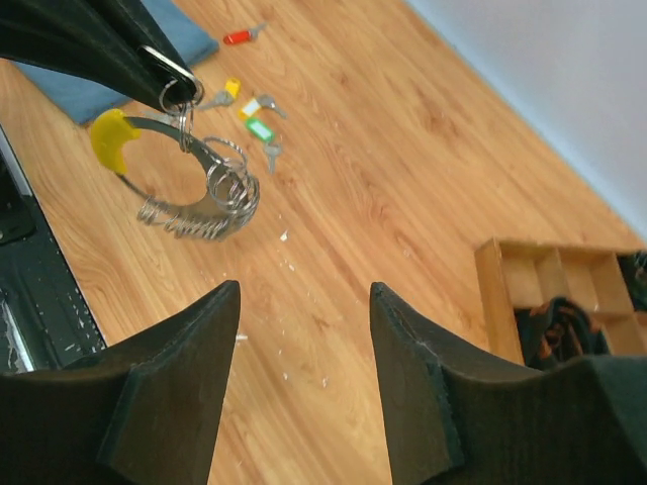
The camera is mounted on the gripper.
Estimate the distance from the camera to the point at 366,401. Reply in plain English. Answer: The camera's distance to the point at 366,401 comes out to 42.4 centimeters.
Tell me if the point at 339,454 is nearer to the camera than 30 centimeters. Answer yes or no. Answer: no
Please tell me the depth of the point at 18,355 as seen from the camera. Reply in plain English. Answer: The distance between the lens and the point at 18,355 is 37.9 centimeters.
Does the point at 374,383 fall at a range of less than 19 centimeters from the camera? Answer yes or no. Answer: no
